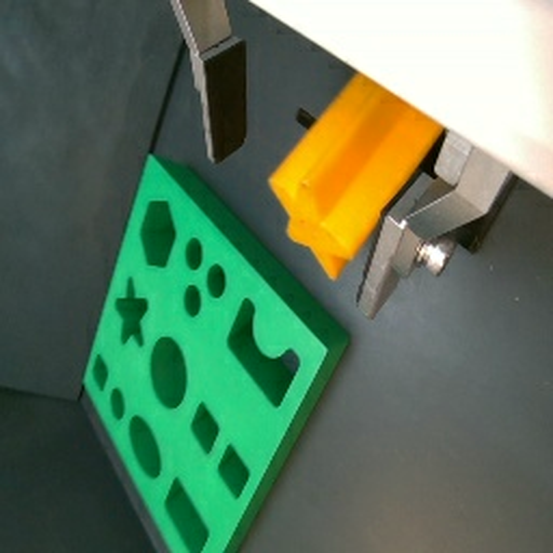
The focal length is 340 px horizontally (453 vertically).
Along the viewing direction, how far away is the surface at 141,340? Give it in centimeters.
35.6

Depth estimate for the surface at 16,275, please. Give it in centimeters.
41.9

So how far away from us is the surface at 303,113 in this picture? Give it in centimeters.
21.8

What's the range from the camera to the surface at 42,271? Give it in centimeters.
42.4

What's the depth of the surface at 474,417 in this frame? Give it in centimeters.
23.3

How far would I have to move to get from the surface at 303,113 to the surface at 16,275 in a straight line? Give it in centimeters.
40.2

